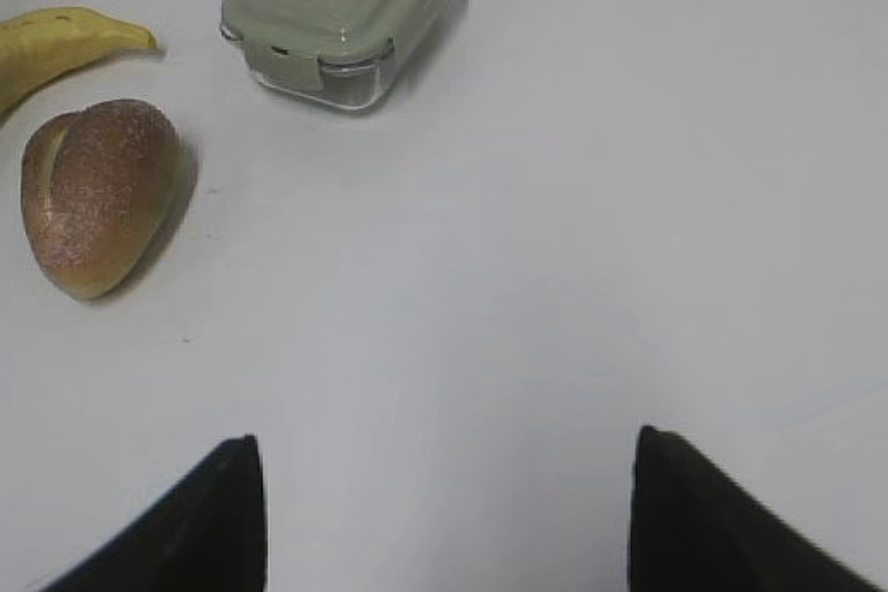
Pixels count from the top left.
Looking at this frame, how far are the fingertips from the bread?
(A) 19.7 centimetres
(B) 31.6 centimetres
B
